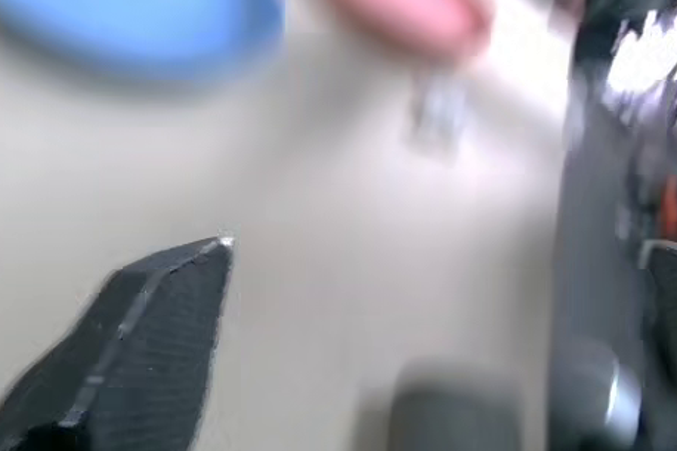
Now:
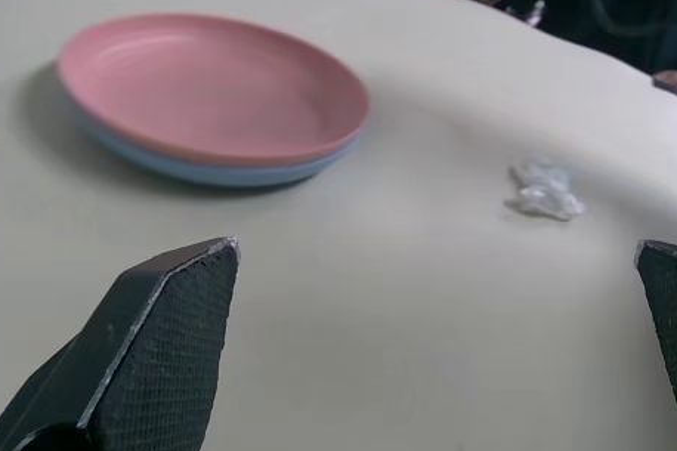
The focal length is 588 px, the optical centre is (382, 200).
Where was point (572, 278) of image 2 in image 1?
[451, 210]
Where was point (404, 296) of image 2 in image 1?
[305, 215]
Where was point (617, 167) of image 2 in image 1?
[500, 107]
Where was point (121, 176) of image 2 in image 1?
[17, 61]
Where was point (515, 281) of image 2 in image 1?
[402, 209]
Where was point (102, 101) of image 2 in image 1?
out of view
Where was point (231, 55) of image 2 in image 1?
out of view
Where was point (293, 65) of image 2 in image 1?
out of view
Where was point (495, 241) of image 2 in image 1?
[389, 169]
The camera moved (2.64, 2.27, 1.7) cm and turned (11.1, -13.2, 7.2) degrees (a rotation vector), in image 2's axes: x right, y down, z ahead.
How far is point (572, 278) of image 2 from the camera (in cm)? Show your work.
Match in image 1: (451, 210)
Lens distortion: small
With the camera's turn undone = (451, 210) rotated by (-11.1, 13.2, -7.2) degrees = (606, 311)
Disparity in x = 606 − 572 = 34 px
Pixels from centre = 606 − 382 = 224 px
Depth = (focal length × move right − pixels from centre × move ahead) ÷ disparity = (588 × 2.64 − 224 × 1.7) ÷ 34 = (1552.32 − 380.8) ÷ 34 = 1171.52 ÷ 34 = 34.5 cm
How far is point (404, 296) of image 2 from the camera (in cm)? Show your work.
Match in image 1: (305, 215)
Lens distortion: small
With the camera's turn undone = (305, 215) rotated by (-11.1, 13.2, -7.2) degrees = (451, 332)
Disparity in x = 451 − 404 = 47 px
Pixels from centre = 451 − 382 = 69 px
Depth = (focal length × move right − pixels from centre × move ahead) ÷ disparity = (588 × 2.64 − 69 × 1.7) ÷ 47 = (1552.32 − 117.3) ÷ 47 = 1435.02 ÷ 47 = 30.5 cm
